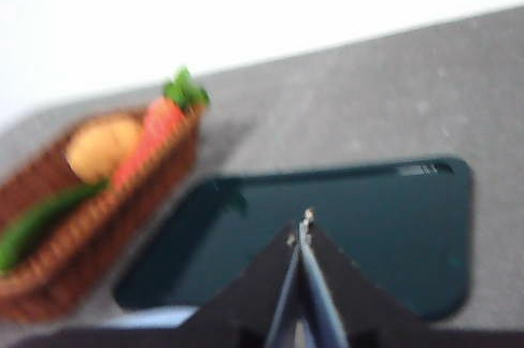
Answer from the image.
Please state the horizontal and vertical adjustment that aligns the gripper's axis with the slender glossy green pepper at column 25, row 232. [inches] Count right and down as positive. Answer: [-9.8, 6.6]
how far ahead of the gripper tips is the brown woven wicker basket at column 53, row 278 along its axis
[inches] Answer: 7.3
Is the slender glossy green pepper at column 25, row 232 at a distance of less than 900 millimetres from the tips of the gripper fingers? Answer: yes
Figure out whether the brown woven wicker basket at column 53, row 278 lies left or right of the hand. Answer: left
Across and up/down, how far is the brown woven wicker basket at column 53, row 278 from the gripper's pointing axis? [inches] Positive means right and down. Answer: [-6.9, 5.7]
